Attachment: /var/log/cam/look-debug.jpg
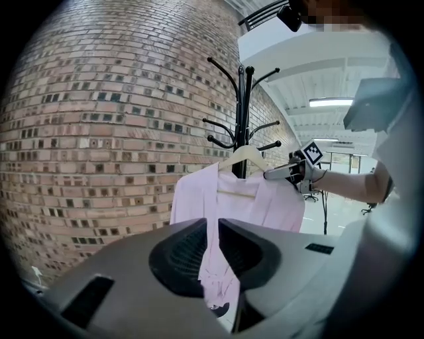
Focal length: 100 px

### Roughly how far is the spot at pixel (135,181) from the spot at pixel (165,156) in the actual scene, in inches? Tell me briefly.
About 8.2 in apart.

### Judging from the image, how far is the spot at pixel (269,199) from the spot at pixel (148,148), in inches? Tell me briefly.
Best guess: 22.4 in.

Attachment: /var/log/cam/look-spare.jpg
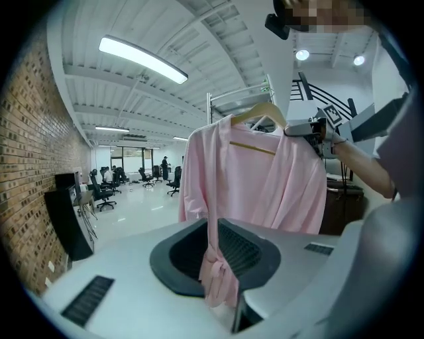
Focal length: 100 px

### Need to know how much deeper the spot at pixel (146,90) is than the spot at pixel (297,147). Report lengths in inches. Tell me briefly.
Around 55.4 in, I think.

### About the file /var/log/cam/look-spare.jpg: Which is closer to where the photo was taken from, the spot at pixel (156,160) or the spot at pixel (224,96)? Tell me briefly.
Going with the spot at pixel (224,96).

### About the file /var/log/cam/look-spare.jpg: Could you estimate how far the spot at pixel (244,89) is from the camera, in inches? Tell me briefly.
It's roughly 31.2 in from the lens.

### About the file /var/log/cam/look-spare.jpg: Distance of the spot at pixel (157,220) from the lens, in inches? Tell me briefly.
Close to 90.4 in.

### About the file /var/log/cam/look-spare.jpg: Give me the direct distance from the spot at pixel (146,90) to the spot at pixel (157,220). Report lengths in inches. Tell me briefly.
That's roughly 126.3 in.

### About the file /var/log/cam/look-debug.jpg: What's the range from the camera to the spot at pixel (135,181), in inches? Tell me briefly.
It's 16.8 in away.

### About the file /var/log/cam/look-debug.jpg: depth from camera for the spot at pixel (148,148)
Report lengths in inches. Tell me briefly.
17.8 in or so.

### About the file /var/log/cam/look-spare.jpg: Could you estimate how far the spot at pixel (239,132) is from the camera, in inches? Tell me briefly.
Looks like 10.4 in.

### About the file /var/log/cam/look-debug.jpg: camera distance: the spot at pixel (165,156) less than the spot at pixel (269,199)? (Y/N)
N

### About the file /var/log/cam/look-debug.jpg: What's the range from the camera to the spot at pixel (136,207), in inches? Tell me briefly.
It's about 17.2 in away.

